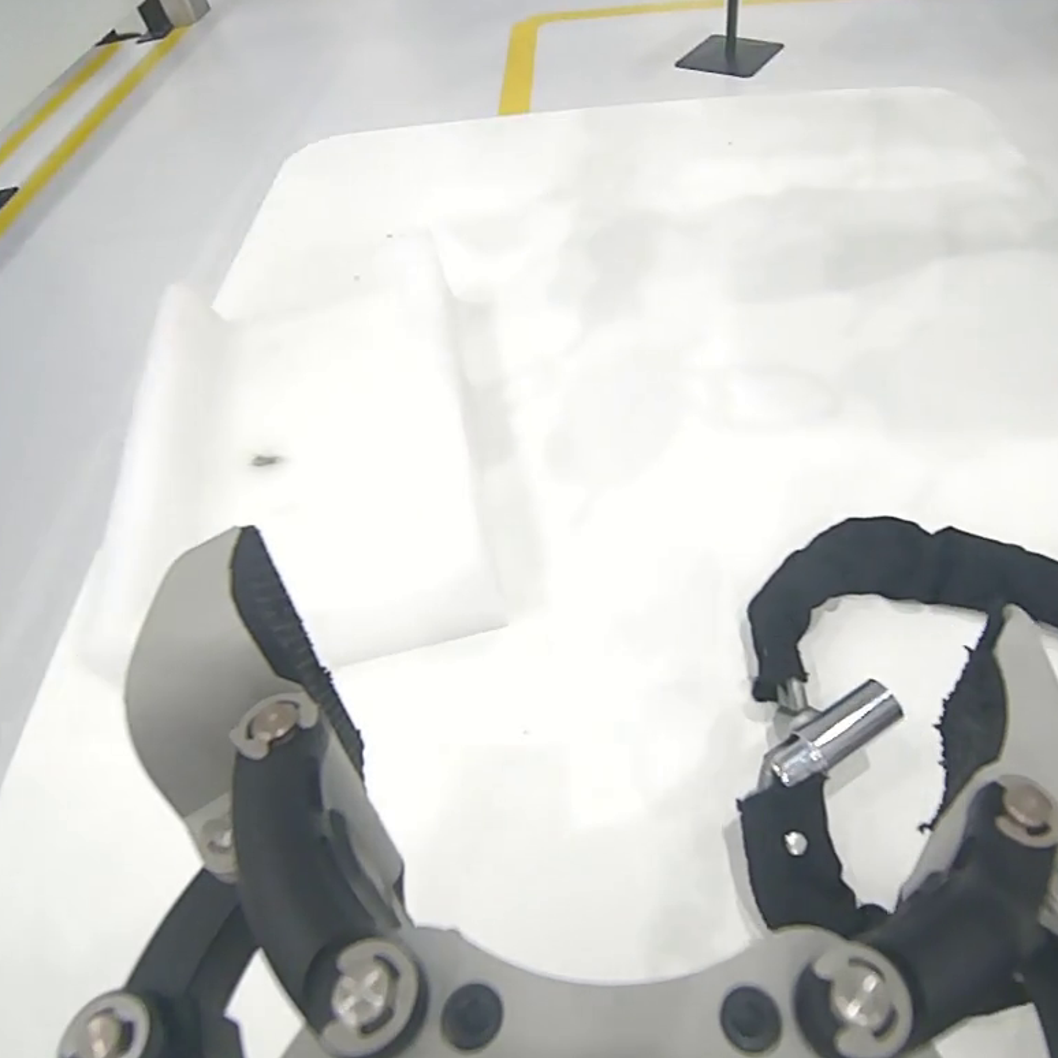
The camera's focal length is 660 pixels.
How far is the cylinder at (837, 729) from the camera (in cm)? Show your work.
Real size ≈ 5.0 cm
Opposite edges: (774, 774), (892, 692)
Size in the image = √((892 − 774)² + (774 − 692)²) = 144 px
Distance = focal length × real size ÷ size in the image = 660 × 5.0 ÷ 144 = 22.9 cm
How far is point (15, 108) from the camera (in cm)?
214.3
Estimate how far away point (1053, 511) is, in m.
0.310
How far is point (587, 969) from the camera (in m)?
0.218
